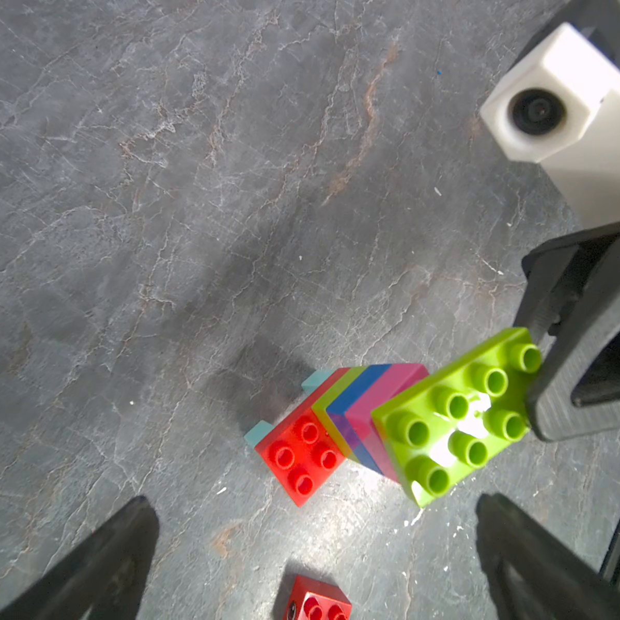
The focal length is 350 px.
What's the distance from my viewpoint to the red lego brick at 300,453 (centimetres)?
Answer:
around 17.0 centimetres
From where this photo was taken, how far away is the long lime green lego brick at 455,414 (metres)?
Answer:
around 0.115 metres
